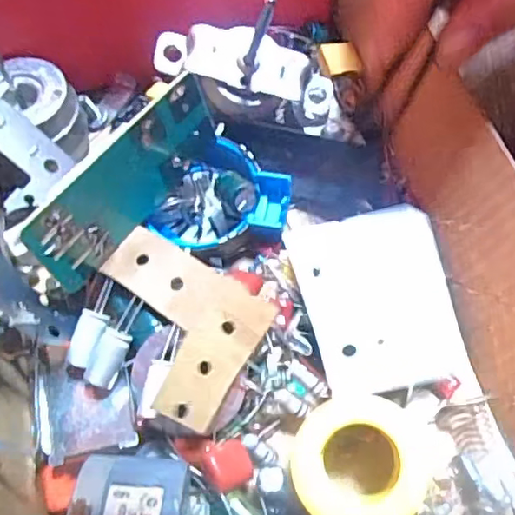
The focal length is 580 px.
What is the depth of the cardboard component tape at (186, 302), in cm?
15.7
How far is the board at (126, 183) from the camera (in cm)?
16.1
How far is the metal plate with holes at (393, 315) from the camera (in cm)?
16.9
